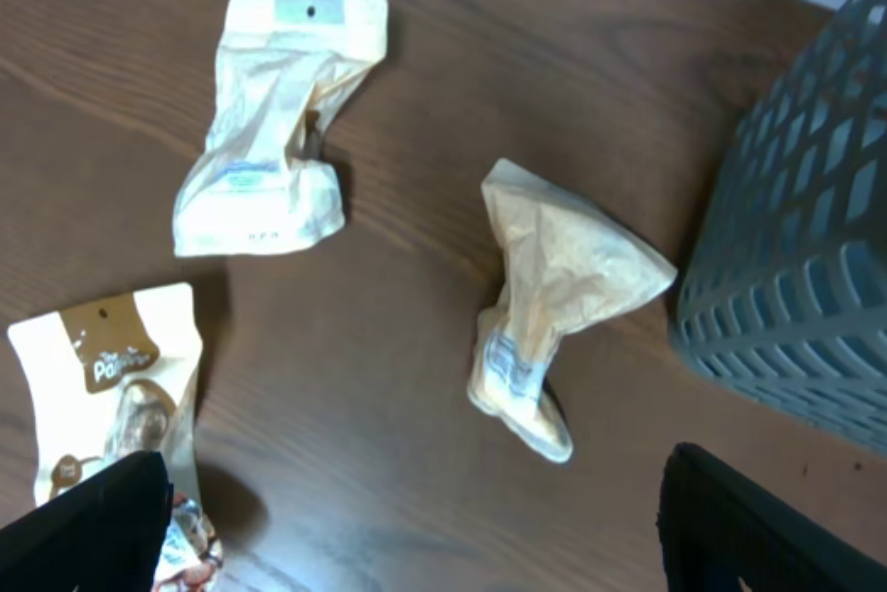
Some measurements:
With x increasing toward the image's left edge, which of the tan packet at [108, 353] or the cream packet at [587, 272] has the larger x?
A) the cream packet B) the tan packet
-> B
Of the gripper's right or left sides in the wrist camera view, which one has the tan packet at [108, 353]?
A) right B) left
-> B
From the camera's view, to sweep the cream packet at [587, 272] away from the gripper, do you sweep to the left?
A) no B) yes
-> A
